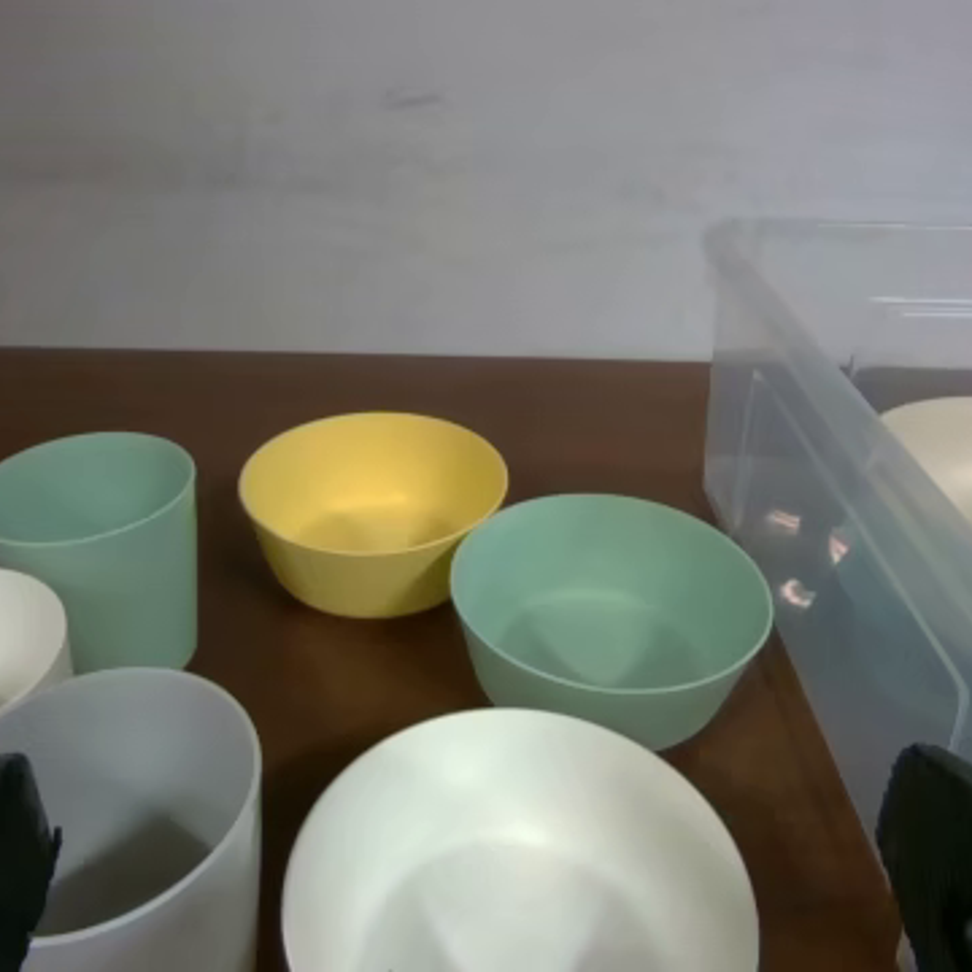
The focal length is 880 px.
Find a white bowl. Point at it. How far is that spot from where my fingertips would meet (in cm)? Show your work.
Where the fingertips would meet: at (467, 798), depth ≈ 9.5 cm
White bowl: at (511, 849), depth ≈ 27.4 cm
Forward = object depth - fingertip depth = 27.4 - 9.5 = 17.9 cm
Right of the fingertips ≈ 1.2 cm
Down from the fingertips ≈ 7.9 cm
Distance = sqrt(forward^2 + right^2 + down^2) = sqrt(17.9^2 + 1.2^2 + 7.9^2) = 19.6 cm
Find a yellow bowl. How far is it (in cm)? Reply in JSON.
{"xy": [373, 484], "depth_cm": 44.7}
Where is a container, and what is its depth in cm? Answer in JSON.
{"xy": [938, 662], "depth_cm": 23.3}
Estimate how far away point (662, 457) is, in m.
0.507
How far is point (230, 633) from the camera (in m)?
0.373
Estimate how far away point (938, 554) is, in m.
0.230
